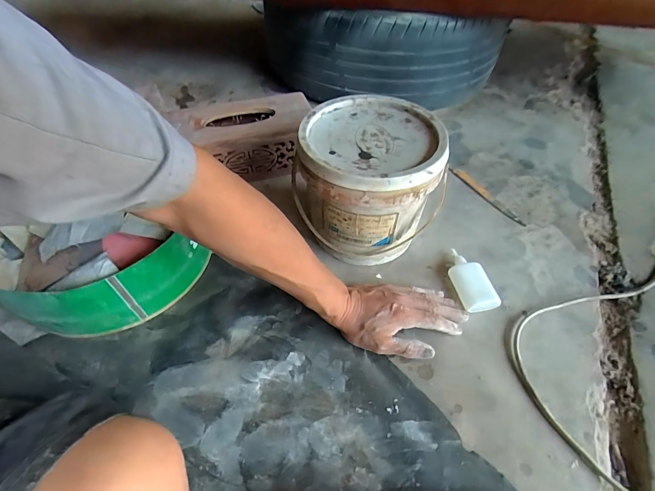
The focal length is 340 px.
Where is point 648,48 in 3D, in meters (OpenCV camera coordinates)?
(1.009, -0.617, 1.047)

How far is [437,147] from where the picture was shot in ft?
1.33

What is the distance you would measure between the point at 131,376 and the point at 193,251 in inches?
6.60

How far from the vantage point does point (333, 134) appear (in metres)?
0.46

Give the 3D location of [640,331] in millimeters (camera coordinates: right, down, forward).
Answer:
(433, 119, 451)

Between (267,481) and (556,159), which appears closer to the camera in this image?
(267,481)

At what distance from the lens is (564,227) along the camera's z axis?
568 mm

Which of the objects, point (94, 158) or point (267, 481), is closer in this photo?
point (94, 158)

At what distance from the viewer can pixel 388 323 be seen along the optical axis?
405mm

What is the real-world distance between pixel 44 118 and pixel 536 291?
56.7 centimetres

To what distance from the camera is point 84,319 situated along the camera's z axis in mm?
410

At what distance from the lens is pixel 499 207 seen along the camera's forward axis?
0.59 m

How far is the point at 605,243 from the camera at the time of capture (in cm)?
55.8

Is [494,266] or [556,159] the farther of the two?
[556,159]

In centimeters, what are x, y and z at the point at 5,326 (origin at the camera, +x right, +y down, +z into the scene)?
(-41.9, 10.7, 45.2)

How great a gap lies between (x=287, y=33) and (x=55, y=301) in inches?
26.92

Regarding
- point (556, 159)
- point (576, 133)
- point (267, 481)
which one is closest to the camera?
point (267, 481)

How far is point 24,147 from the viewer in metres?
0.18

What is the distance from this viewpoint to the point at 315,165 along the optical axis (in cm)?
40.0

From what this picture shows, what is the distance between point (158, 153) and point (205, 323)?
258 millimetres

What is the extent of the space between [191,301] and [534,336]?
1.534 feet

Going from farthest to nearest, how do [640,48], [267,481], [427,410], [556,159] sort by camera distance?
[640,48], [556,159], [427,410], [267,481]

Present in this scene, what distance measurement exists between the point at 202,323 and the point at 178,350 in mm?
43
